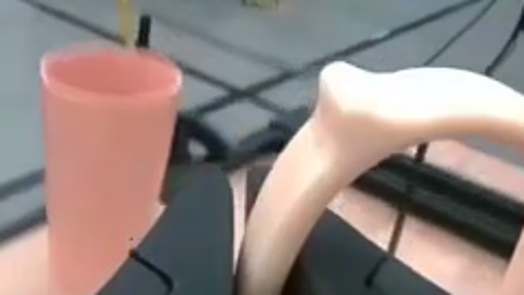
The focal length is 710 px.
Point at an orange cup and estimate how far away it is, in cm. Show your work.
Pixel: (127, 138)
Endpoints: (46, 170), (164, 170)
Apparent span = 164 − 46 = 118 px
Actual span ≈ 6.4 cm
Distance from the camera = focal length × actual span ÷ apparent span = 710 × 6.4 ÷ 118 = 38.5 cm
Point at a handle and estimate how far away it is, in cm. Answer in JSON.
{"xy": [383, 114], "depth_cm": 7.7}
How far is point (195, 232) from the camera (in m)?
0.081
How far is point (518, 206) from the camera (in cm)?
61.2
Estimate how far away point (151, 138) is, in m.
0.368
